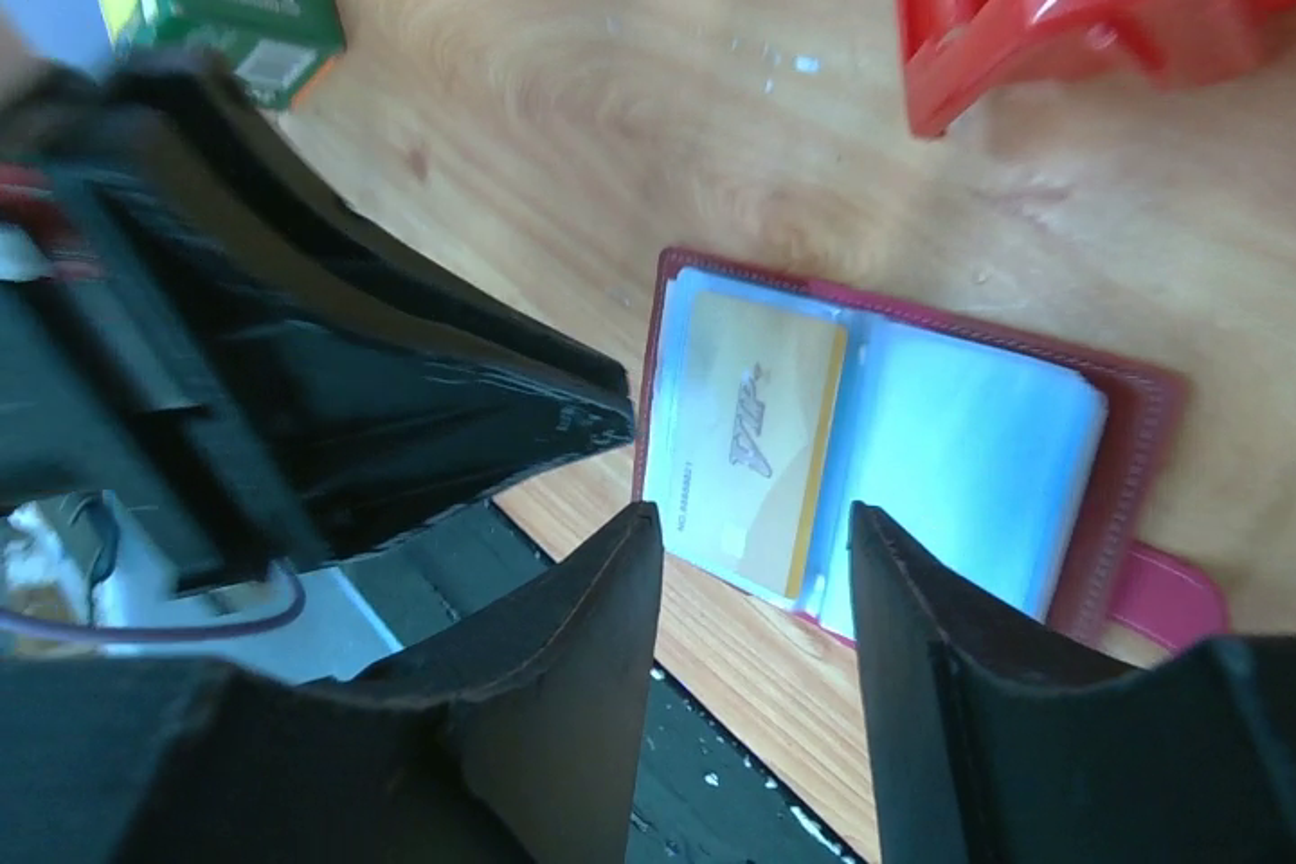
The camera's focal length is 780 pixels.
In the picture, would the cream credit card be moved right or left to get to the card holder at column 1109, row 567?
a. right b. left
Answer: a. right
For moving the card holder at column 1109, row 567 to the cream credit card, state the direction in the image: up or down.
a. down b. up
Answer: b. up
